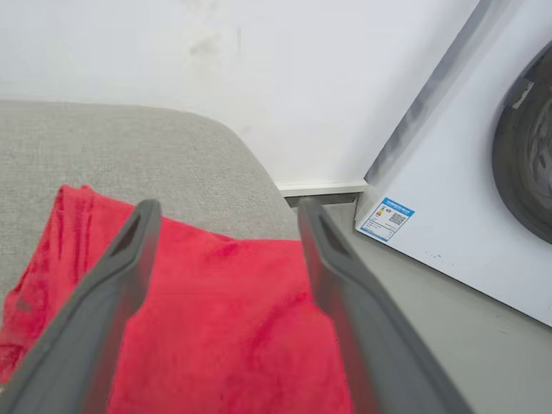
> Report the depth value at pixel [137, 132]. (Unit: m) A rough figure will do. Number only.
0.32
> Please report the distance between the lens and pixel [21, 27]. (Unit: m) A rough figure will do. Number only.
0.37
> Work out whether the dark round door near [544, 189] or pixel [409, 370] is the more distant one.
dark round door near [544, 189]
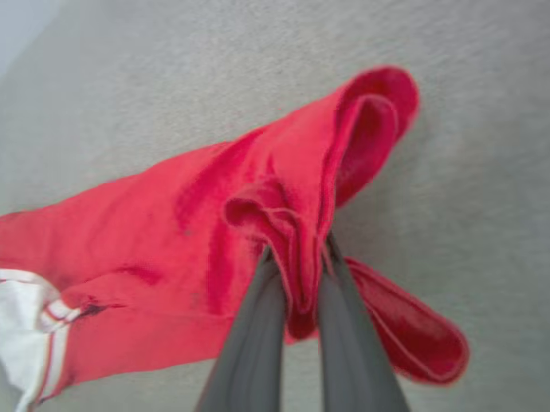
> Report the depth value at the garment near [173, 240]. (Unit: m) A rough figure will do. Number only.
0.19
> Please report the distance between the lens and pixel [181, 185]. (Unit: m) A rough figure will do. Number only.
0.18
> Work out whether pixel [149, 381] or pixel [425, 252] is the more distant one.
pixel [149, 381]
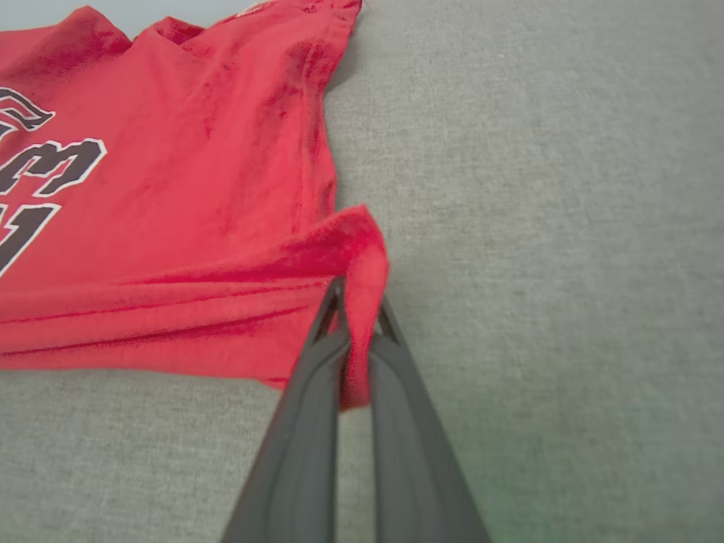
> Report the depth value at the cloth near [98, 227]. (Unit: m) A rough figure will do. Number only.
0.16
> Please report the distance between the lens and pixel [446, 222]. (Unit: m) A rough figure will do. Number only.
0.15
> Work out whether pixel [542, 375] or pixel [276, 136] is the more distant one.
pixel [276, 136]
